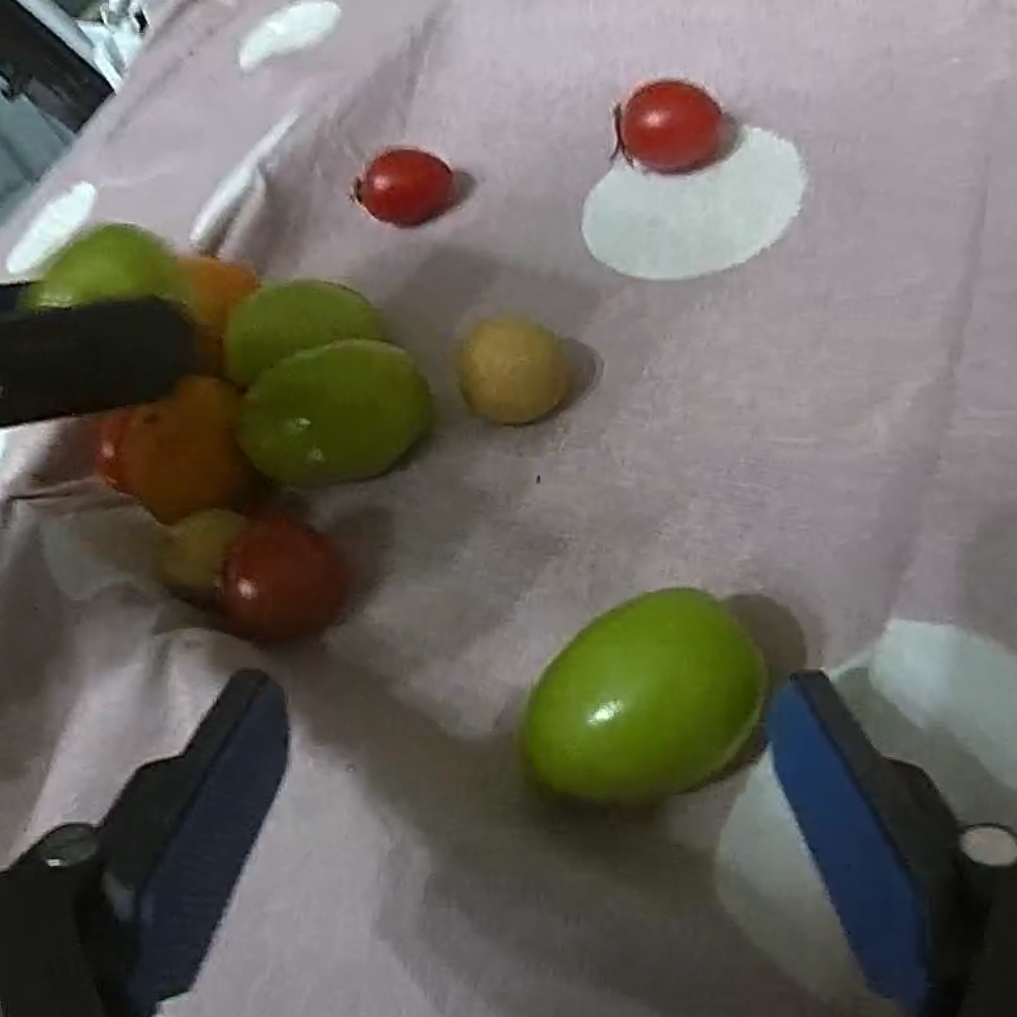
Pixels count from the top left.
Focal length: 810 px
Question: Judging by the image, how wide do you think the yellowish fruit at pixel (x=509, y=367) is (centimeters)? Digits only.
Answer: 2.8

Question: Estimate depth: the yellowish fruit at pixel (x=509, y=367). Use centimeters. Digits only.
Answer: 18.9

